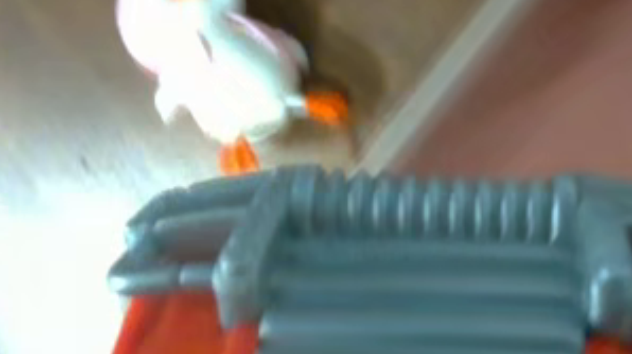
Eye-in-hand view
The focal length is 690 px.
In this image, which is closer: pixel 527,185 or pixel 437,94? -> Pixel 527,185
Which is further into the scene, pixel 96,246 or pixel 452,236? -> Pixel 96,246
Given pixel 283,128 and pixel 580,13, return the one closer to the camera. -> Pixel 580,13
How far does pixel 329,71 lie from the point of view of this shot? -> 349 millimeters
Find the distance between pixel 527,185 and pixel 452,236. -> 10 millimeters
